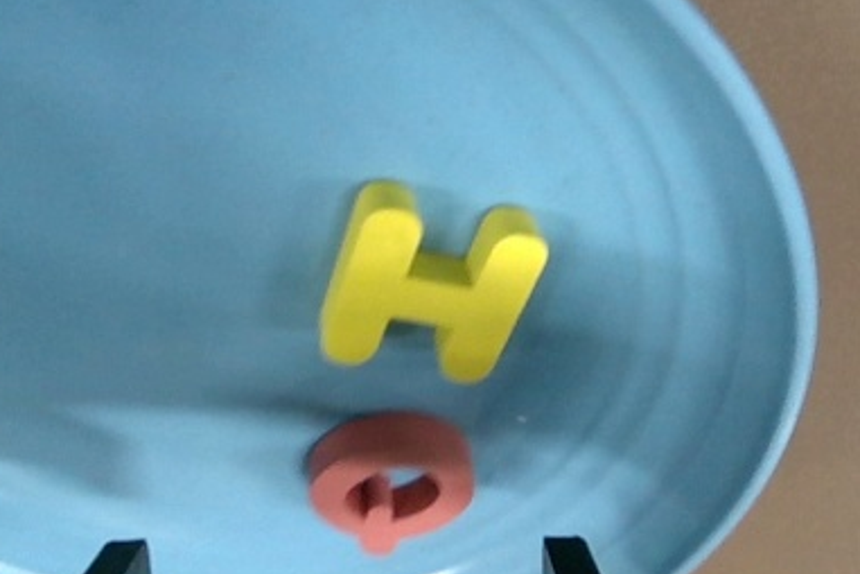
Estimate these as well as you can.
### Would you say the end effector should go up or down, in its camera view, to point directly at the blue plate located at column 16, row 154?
I'd say up.

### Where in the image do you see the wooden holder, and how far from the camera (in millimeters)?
I'd need a view that shows the wooden holder, and this one doesn't.

